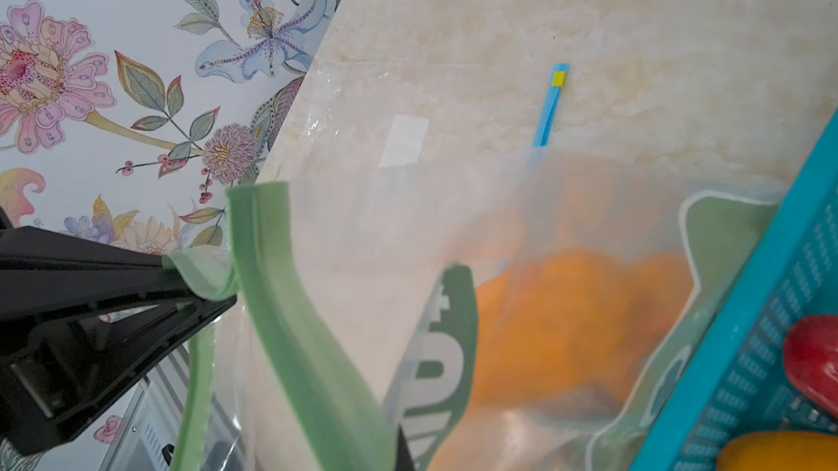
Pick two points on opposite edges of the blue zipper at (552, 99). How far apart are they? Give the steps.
Physical span ~ 7.7 cm
Endpoints: (539, 147), (562, 64)
Span in pixels = sqrt((562 - 539)**2 + (147 - 64)**2) = 86 px
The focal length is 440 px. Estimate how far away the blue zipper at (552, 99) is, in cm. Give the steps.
Depth = focal length * physical span / span in pixels = 440 * 7.7 / 86 = 39.4 cm
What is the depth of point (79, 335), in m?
0.157
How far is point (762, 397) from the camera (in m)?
0.266
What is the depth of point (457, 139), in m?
0.464
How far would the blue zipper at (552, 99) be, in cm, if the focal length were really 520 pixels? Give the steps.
Depth = focal length * physical span / span in pixels = 520 * 7.7 / 86 = 46.6 cm
